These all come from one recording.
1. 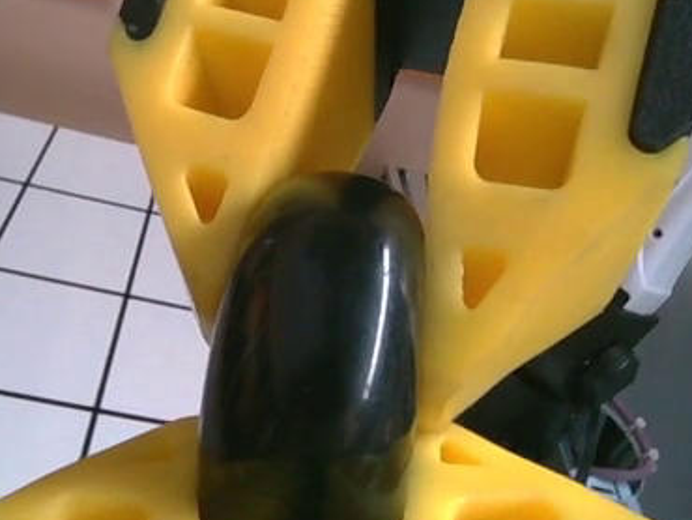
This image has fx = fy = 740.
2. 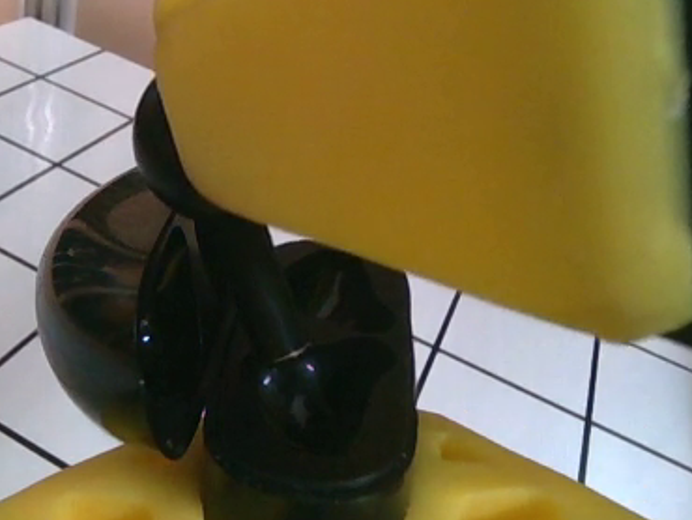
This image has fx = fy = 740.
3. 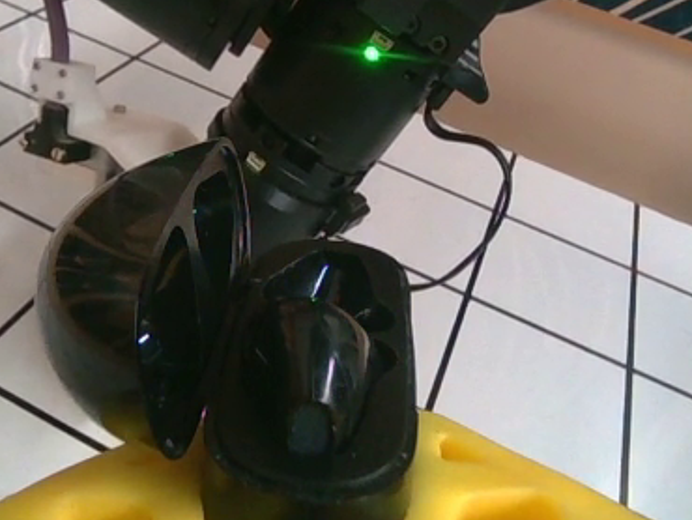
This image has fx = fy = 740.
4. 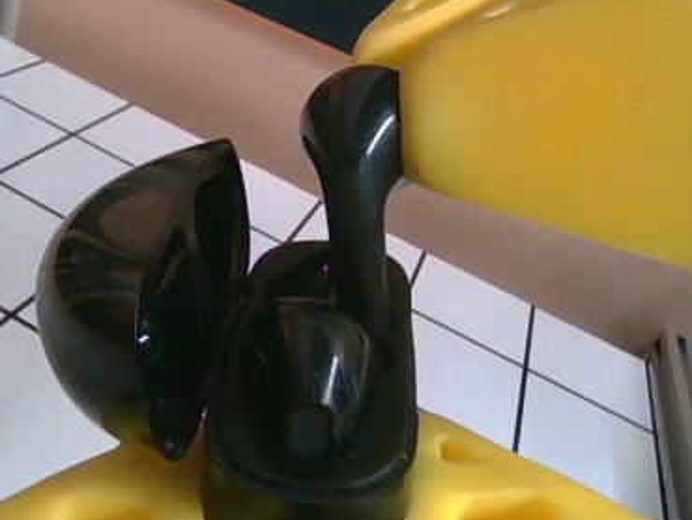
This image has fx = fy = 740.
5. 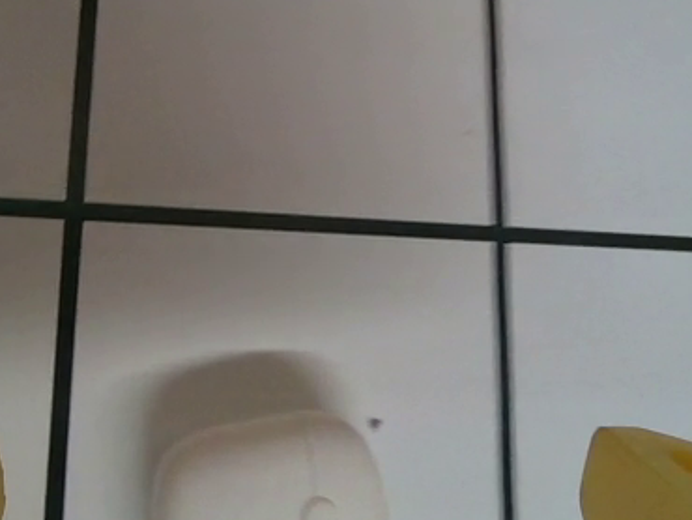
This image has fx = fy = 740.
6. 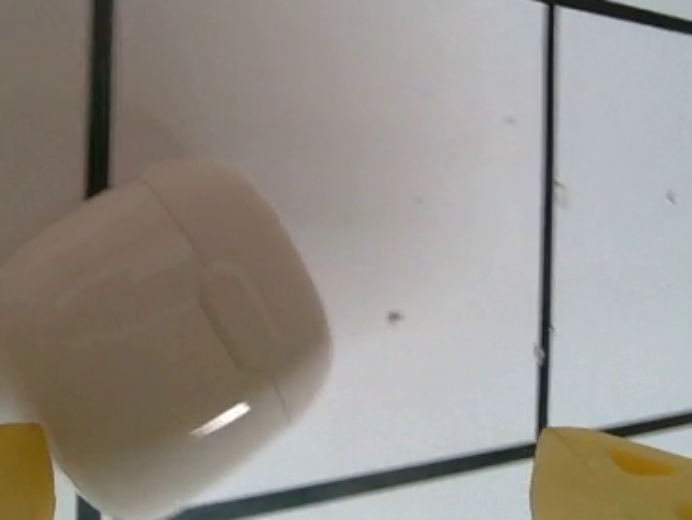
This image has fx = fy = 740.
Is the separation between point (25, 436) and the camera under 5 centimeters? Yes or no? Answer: no
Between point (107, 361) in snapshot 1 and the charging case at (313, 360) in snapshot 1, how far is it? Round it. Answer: Best guess: 43 centimeters.
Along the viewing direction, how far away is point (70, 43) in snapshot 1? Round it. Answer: It's 66 centimeters away.
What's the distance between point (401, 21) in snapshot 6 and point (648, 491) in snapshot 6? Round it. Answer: Around 10 centimeters, point to point.
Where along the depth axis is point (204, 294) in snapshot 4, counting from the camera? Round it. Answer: It's roughly 8 centimeters from the lens.
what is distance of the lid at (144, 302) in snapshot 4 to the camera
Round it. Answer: Depth: 6 centimeters.
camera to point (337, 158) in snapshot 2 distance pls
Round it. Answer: That's 5 centimeters.
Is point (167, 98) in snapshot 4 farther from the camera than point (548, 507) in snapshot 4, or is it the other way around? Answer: Looks like point (167, 98) in snapshot 4.
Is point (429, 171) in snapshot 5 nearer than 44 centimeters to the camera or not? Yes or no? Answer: yes
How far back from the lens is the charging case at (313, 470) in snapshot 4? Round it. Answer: Around 7 centimeters.
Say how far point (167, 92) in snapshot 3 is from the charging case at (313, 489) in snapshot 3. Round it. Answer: The distance is about 51 centimeters.
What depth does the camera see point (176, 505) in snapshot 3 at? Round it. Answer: Looks like 7 centimeters.
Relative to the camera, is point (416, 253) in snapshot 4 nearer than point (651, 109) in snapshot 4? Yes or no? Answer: no
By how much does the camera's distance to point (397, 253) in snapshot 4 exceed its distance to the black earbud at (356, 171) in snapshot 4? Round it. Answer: It's 56 centimeters farther away.
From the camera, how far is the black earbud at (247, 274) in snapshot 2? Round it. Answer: About 7 centimeters.
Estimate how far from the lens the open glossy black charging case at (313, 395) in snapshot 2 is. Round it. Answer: Looks like 8 centimeters.
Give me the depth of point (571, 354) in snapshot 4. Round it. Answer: Maybe 61 centimeters.
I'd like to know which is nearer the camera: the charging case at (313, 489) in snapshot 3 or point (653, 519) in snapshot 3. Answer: That would be the charging case at (313, 489) in snapshot 3.
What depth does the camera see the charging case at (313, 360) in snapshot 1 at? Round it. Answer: 6 centimeters.
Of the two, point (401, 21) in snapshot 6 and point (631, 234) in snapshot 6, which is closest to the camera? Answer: Point (401, 21) in snapshot 6, by the look of it.
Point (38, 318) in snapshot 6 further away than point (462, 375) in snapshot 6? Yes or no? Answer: no
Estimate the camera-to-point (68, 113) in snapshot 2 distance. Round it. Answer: 59 centimeters, roughly.
